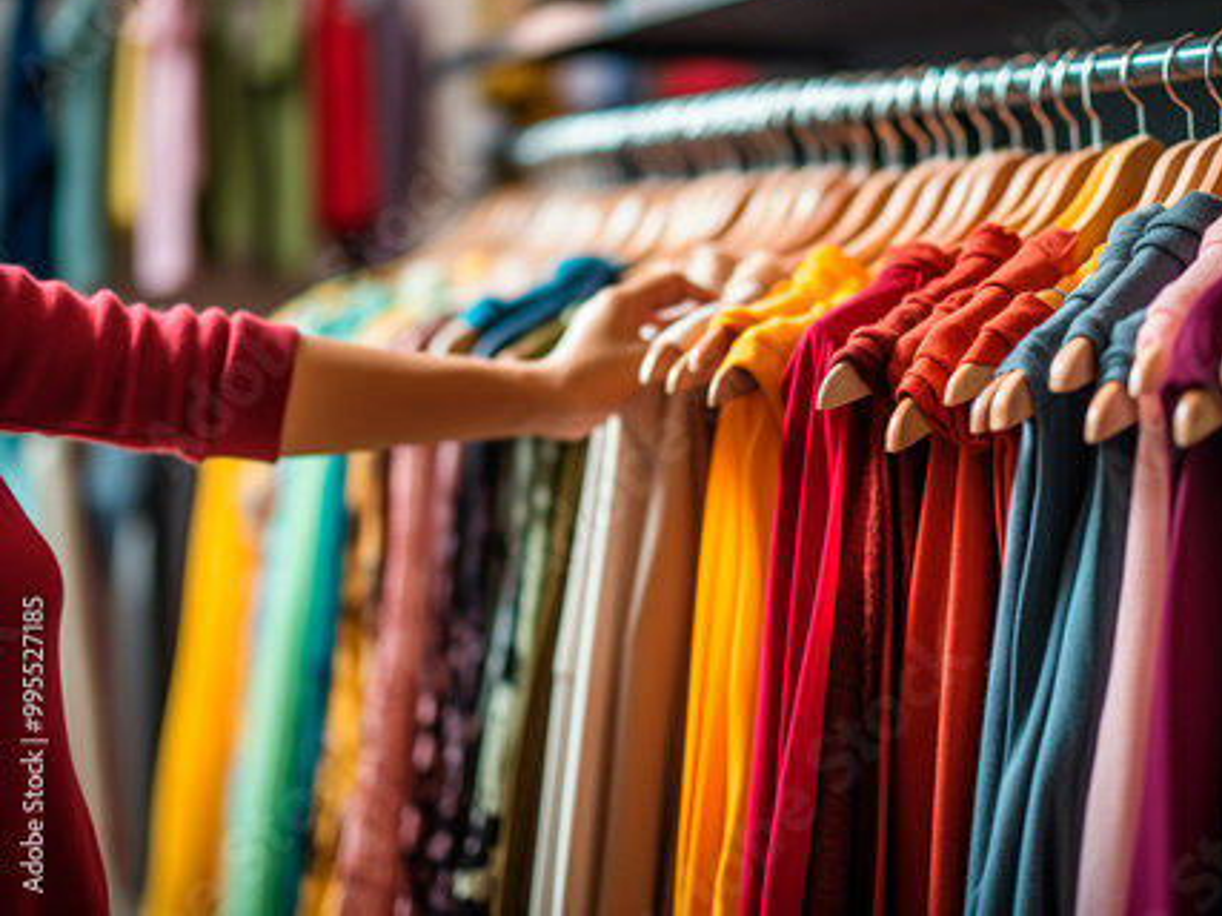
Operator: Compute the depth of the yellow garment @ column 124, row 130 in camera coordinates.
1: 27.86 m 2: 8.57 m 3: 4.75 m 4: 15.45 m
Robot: 3
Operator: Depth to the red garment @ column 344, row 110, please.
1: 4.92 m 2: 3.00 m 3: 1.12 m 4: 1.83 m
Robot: 1
